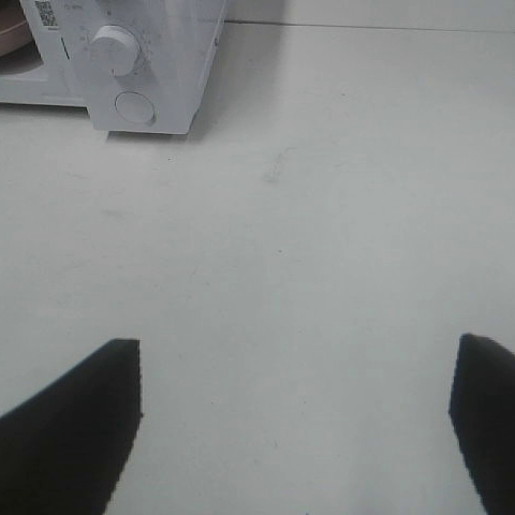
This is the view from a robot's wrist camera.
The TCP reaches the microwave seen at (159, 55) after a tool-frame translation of 10.8 centimetres to the left, 5.3 centimetres up and 38.1 centimetres forward.
